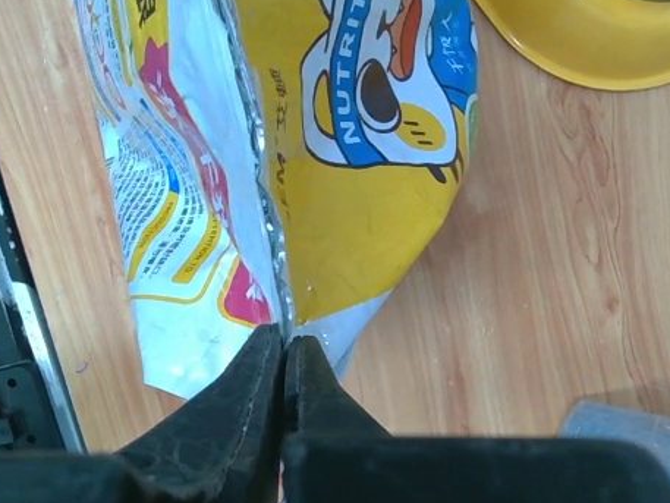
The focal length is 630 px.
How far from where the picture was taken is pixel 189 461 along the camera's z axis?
0.076 meters

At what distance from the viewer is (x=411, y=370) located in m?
0.425

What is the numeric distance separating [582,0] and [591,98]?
6.9cm

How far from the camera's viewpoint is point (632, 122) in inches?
16.34

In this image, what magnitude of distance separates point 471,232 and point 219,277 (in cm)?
25.0

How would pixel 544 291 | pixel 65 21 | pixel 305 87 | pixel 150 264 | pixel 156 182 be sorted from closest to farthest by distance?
pixel 305 87, pixel 150 264, pixel 156 182, pixel 65 21, pixel 544 291

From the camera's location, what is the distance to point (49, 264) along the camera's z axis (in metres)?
0.404

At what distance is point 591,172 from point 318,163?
28.3cm

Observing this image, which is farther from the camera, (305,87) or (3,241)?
(3,241)

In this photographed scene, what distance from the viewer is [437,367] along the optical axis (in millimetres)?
426

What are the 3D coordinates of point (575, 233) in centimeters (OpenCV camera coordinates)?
(15.8, -1.1, 42.1)

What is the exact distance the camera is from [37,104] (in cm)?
39.3

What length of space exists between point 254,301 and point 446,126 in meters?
0.103

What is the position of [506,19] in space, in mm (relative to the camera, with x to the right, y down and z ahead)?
(105, -142, 395)

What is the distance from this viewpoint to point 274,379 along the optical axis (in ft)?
0.384

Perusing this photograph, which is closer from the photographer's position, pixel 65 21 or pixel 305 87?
pixel 305 87

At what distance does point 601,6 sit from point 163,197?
0.275 metres

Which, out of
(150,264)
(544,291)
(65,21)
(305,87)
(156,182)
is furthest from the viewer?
(544,291)

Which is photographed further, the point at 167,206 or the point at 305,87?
the point at 167,206

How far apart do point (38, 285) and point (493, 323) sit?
30.2 cm

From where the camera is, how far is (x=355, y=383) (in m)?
0.423

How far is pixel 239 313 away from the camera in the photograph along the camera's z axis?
19.2 cm

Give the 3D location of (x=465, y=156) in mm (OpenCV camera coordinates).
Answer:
(50, -37, 246)
